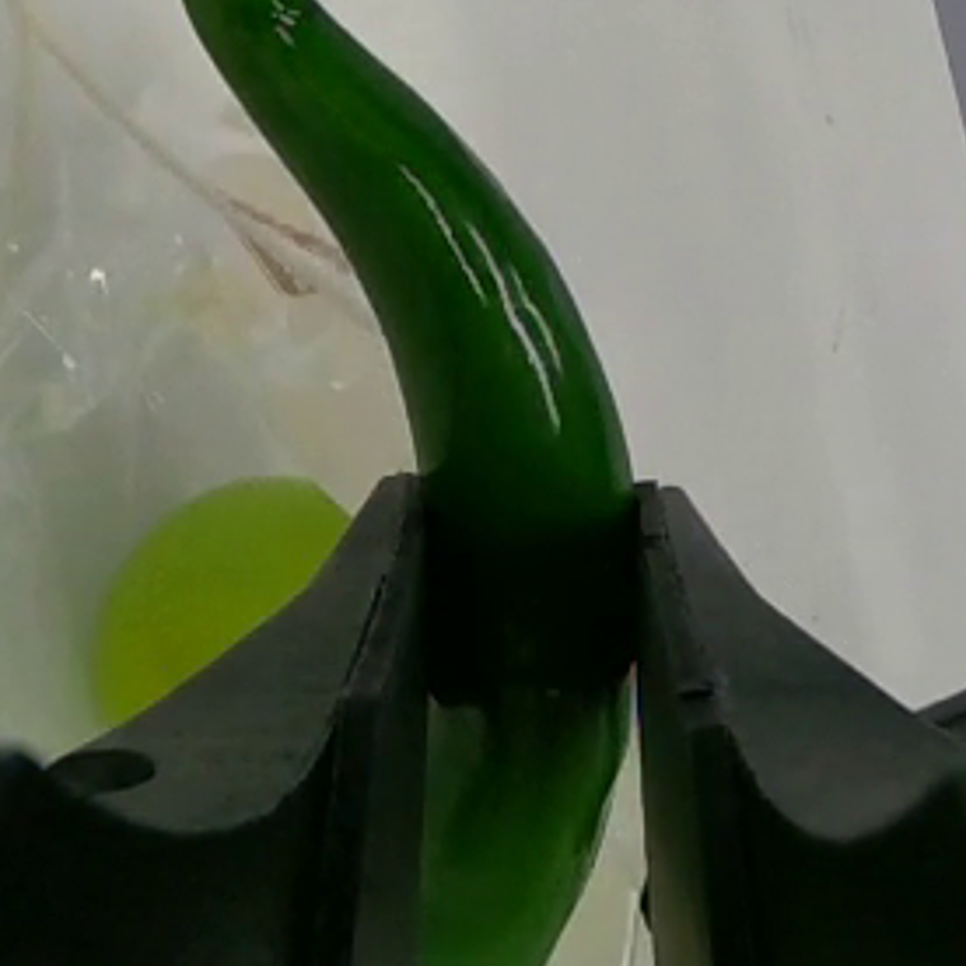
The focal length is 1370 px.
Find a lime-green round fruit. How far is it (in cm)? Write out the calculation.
Pixel: (236, 547)
Endpoints: (96, 662), (317, 490)
Span in pixels = sqrt((317 - 96)^2 + (662 - 490)^2) = 280 px
True span: about 6.7 cm
Distance from the camera = focal length * true span / span in pixels = 1370 * 6.7 / 280 = 32.8 cm
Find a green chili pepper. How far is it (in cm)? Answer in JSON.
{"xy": [516, 432], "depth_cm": 12.8}
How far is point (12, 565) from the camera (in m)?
0.323
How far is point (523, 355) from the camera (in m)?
0.128
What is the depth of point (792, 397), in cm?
57.0
